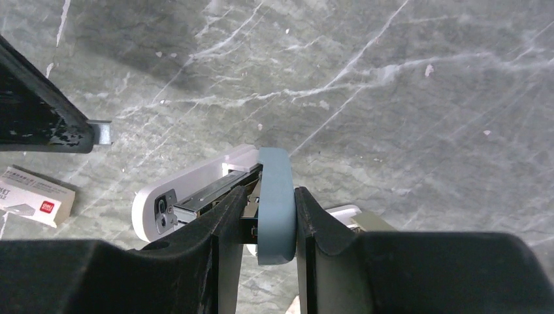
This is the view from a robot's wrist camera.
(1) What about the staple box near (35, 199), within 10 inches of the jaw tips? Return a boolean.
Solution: True
